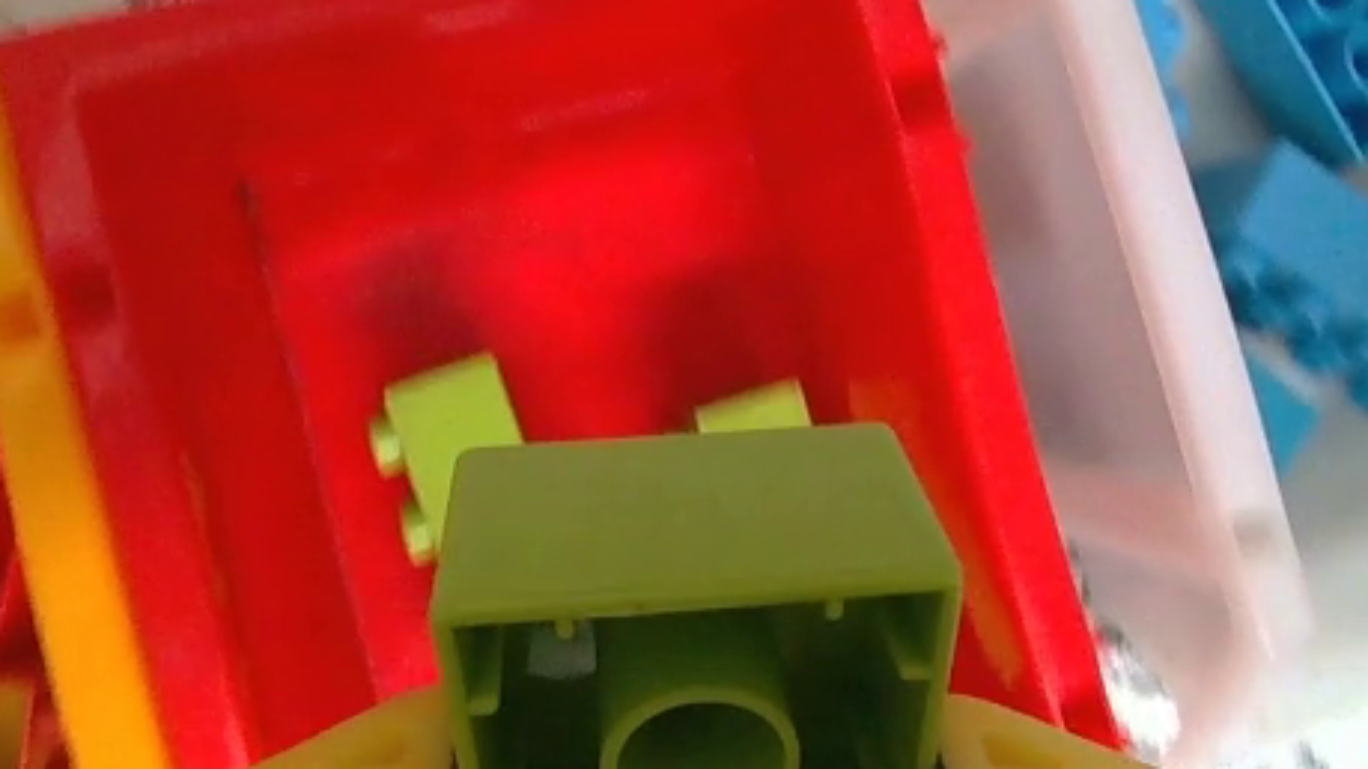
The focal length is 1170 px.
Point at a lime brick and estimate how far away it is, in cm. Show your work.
Location: (695, 573)
Edge pixels: (454, 736), (937, 736)
Size in the image = 937 − 454 = 483 px
Physical size ≈ 3.0 cm
Distance = focal length × physical size / size in the image = 1170 × 3.0 / 483 = 7.3 cm
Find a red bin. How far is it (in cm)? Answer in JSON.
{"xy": [606, 186], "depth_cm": 22.8}
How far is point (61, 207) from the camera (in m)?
0.144
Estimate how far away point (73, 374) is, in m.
0.145
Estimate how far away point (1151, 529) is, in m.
0.185
